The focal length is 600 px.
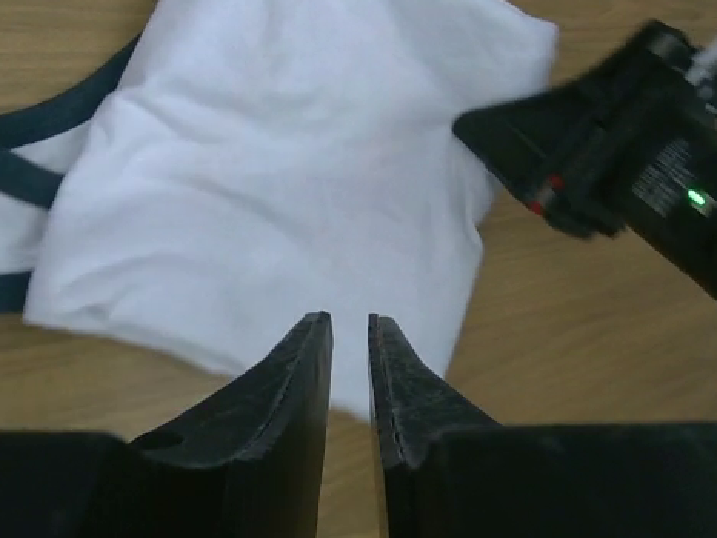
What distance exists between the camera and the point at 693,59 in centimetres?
25.7

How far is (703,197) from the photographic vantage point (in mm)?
239

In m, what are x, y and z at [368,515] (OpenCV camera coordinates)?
(0.006, 0.141, 0.345)

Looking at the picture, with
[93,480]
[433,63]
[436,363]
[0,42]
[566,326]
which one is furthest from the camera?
[566,326]

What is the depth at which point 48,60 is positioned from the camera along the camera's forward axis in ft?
0.838

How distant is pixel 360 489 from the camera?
344 mm

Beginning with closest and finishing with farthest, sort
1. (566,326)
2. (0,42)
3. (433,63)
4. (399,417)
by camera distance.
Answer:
(399,417) → (0,42) → (433,63) → (566,326)

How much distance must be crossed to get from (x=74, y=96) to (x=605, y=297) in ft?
1.272

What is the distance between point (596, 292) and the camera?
45.8cm

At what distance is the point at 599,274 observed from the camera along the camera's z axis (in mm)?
460

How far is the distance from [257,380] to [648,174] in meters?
0.217

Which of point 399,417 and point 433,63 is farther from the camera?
point 433,63

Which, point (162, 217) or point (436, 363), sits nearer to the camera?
point (162, 217)

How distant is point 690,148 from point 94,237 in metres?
0.253

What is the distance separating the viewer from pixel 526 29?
317mm

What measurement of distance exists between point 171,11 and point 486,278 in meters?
0.243

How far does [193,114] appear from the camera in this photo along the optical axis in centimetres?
27.6

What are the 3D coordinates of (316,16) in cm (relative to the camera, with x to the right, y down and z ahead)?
(-2.1, -12.9, 30.4)

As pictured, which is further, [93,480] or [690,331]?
[690,331]

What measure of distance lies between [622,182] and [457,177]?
0.356 ft

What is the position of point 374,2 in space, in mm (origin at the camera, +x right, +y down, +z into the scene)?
(9, -142, 318)

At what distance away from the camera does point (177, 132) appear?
0.899ft

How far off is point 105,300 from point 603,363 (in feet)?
1.209
